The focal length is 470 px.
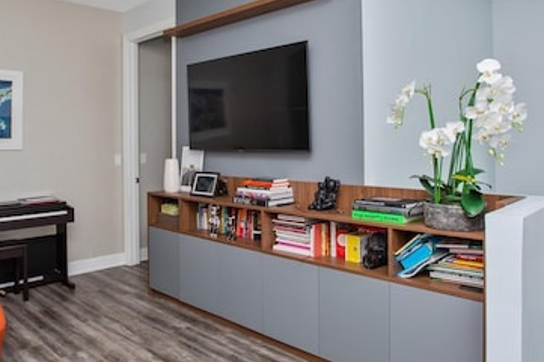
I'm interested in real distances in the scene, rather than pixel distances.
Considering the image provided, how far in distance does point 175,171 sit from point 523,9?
385cm

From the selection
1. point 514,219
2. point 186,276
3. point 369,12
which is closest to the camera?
point 514,219

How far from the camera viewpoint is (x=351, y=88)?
302cm

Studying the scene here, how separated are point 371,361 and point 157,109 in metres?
3.75

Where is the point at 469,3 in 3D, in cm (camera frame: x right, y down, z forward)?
(184, -167, 450)

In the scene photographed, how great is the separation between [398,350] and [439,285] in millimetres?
412

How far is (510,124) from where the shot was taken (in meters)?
2.20

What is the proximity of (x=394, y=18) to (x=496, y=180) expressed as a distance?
2.66m

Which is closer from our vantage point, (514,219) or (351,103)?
(514,219)

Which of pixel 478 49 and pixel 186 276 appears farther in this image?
pixel 478 49

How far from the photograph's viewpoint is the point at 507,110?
7.09 ft

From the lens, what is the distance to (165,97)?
543 centimetres

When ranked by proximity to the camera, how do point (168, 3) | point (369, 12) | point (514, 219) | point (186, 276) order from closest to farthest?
point (514, 219)
point (369, 12)
point (186, 276)
point (168, 3)

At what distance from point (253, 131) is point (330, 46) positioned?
0.86 meters

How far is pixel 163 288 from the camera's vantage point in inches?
153

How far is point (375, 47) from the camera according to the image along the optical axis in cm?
306

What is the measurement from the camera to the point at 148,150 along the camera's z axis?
5278 millimetres

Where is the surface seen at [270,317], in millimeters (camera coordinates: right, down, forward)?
(-20, 875, 3095)

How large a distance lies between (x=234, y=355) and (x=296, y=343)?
1.29 ft

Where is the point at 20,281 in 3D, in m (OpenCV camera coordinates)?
(-2.27, 0.90, 4.11)

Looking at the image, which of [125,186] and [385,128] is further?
[125,186]

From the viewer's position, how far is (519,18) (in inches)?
194

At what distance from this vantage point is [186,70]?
4137mm
